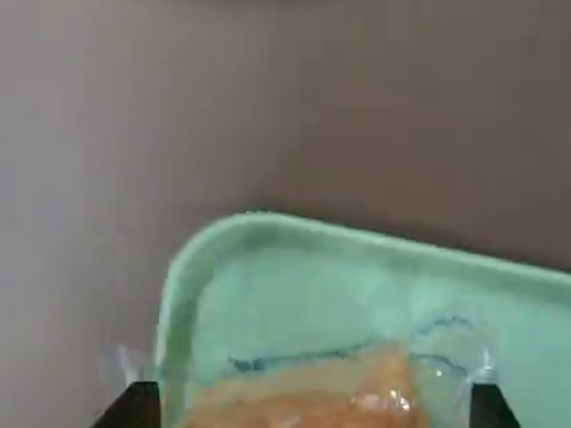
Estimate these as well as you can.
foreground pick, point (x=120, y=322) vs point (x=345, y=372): point (x=345, y=372)
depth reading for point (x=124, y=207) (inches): 7.7
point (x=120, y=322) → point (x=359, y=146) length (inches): 4.3
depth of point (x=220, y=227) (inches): 7.1
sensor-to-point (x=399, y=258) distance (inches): 7.0
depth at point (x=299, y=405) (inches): 6.3
